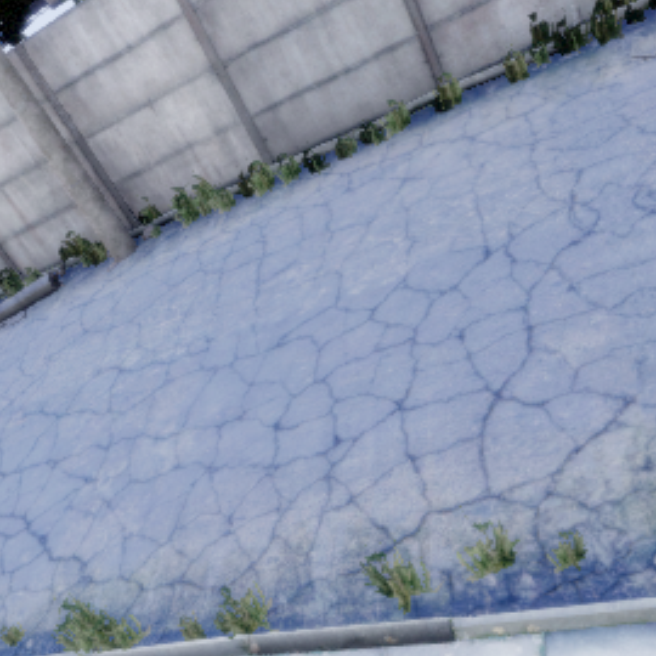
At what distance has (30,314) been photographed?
44.9 feet

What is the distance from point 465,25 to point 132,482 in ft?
26.9

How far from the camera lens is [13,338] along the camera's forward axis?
13130 mm

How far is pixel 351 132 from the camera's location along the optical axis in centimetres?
1274

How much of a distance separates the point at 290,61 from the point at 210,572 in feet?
28.4

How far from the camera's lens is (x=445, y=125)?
38.2 ft

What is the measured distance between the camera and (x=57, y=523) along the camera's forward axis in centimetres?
801

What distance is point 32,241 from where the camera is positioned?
14907mm

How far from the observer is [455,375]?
7.26m

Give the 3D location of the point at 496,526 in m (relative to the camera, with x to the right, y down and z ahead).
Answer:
(1.14, 1.42, 5.75)

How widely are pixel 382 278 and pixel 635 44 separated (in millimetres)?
4350

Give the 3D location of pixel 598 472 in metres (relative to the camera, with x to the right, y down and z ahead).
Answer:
(1.79, 1.02, 5.80)

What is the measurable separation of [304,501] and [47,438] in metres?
4.54

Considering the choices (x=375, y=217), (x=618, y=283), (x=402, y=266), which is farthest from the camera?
(x=375, y=217)

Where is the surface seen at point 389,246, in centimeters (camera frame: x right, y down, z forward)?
(63, -92, 963)

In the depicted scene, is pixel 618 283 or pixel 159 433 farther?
pixel 159 433

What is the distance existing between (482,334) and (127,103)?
8.25 meters

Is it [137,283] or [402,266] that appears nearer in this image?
[402,266]

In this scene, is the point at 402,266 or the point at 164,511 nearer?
the point at 164,511

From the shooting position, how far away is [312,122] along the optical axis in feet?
43.0

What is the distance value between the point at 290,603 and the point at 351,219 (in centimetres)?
595

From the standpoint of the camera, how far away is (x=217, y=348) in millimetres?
9529

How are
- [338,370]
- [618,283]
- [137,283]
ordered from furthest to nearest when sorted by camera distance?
1. [137,283]
2. [338,370]
3. [618,283]
